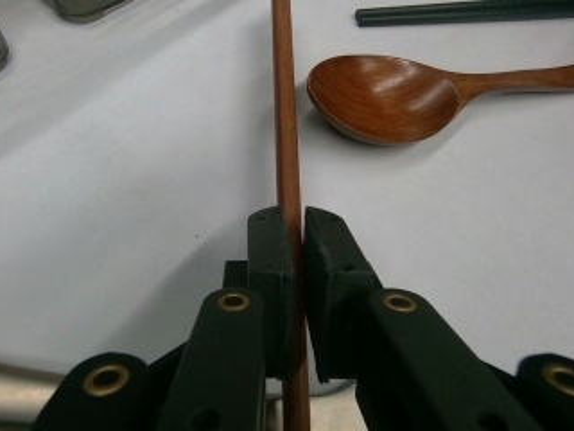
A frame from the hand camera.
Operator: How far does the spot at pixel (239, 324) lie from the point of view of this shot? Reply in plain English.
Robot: Close to 2.5 inches.
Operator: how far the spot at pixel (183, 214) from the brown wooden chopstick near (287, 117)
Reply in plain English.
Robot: Just about 1.8 inches.
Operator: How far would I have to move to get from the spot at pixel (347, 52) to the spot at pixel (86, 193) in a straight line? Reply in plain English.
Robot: Close to 4.8 inches.
